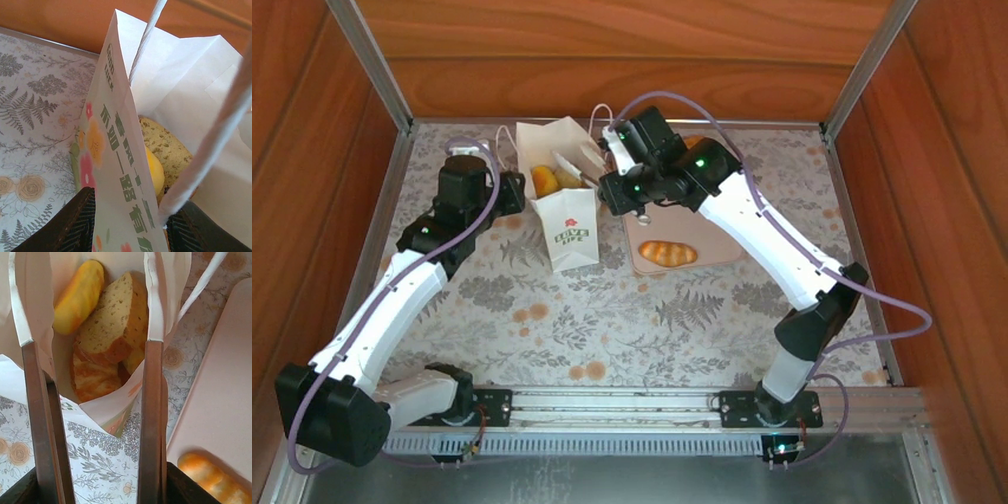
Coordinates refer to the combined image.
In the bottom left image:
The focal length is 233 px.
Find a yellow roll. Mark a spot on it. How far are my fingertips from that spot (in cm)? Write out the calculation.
Where the fingertips would meet: at (102, 474), depth ≈ 9.6 cm
Yellow roll: at (79, 296), depth ≈ 24.4 cm
Ahead = object depth - fingertip depth = 24.4 - 9.6 = 14.8 cm
Right of the fingertips ≈ -2.2 cm
Down from the fingertips ≈ -13.8 cm
Distance = √(ahead² + right² + down²) = √(14.8² + (-2.2)² + (-13.8)²) = 20.4 cm
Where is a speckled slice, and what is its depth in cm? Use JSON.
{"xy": [115, 317], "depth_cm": 25.0}
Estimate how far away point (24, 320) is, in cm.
9.1
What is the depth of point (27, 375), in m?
0.084
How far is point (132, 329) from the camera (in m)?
0.246
